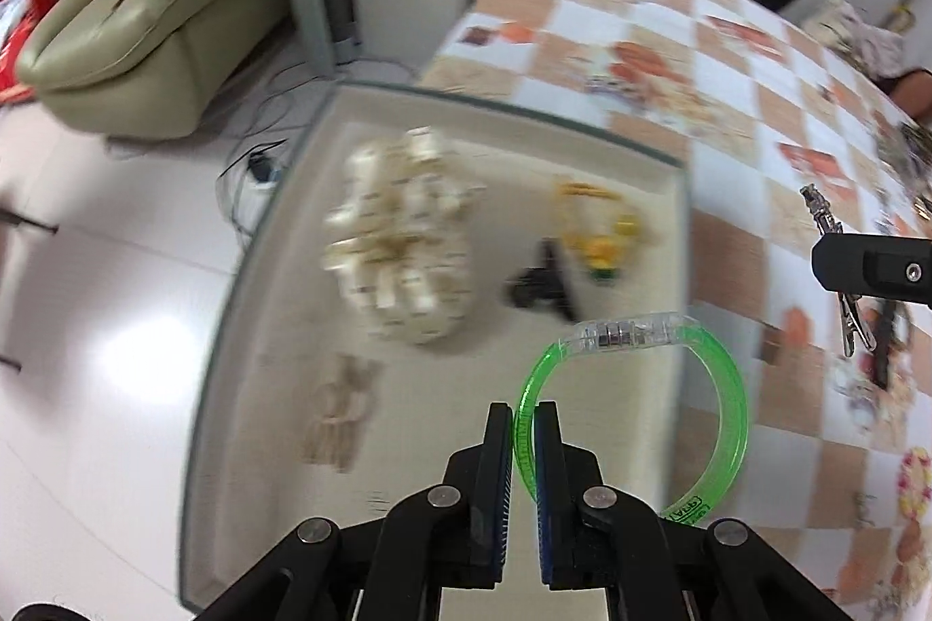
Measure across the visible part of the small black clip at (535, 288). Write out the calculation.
Actual span: about 3.0 cm
Edges: (507, 298), (564, 279)
Span in the image = sqrt((564 - 507)^2 + (298 - 279)^2) = 60 px
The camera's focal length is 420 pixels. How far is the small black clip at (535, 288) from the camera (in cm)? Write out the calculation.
Distance from the camera = focal length * actual span / span in the image = 420 * 3.0 / 60 = 21.0 cm
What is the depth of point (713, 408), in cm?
21.7
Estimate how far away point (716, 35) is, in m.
0.33
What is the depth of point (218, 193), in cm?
76.3
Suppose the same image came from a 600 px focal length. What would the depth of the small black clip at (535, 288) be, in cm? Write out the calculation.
Distance from the camera = focal length * actual span / span in the image = 600 * 3.0 / 60 = 30.0 cm
